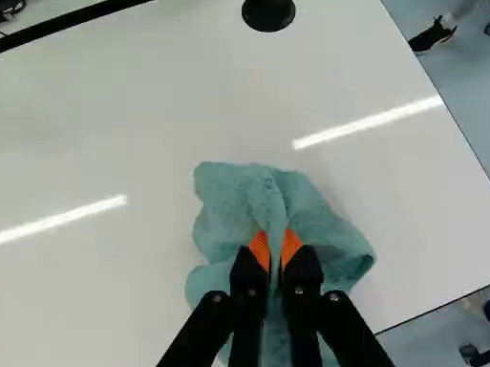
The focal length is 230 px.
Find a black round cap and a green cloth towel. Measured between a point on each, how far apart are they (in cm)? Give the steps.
Black round cap: pixel (267, 10), depth ≈ 37.7 cm
Green cloth towel: pixel (259, 209), depth ≈ 16.7 cm
Difference across the image ≈ 32.2 cm
Depth difference = 37.7 − 16.7 = 21.0 cm
Total distance = √(difference across the image² + depth difference²) = √(32.2² + 21.0²) = 38.4 cm
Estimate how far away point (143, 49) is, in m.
0.362
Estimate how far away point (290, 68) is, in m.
0.351
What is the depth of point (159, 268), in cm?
28.0
